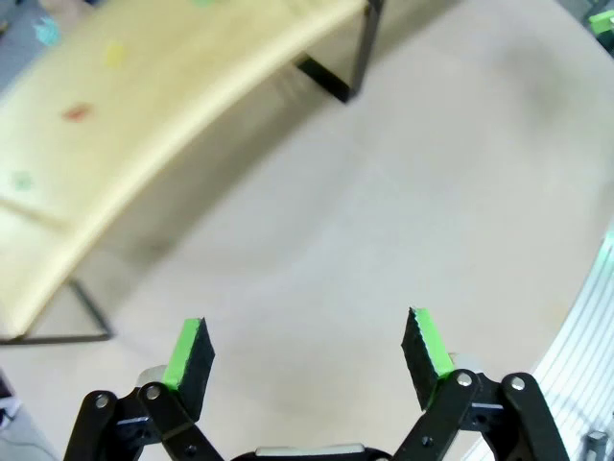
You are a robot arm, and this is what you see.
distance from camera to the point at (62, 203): 8.1 in
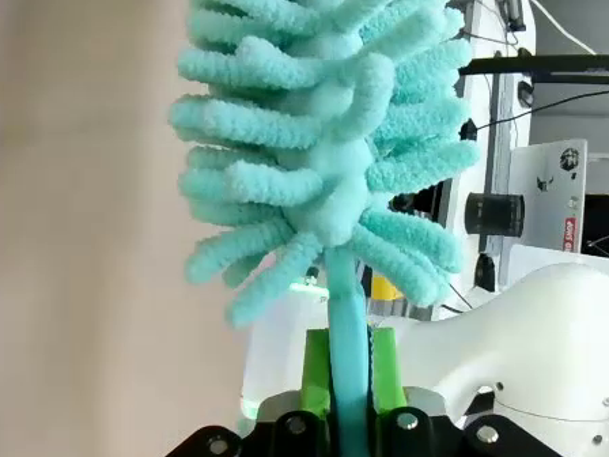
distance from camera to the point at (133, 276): 10.5 in
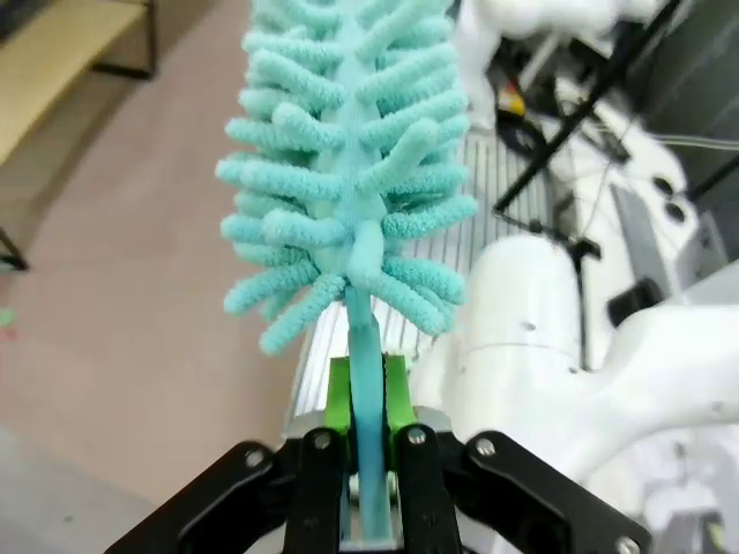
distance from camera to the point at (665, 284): 33.6 in
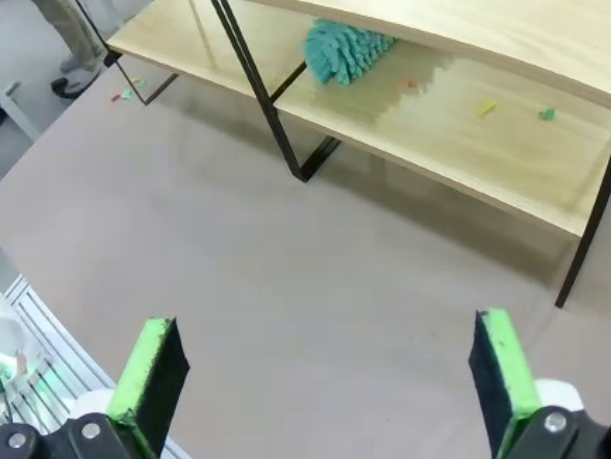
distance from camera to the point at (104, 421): 3.7 in
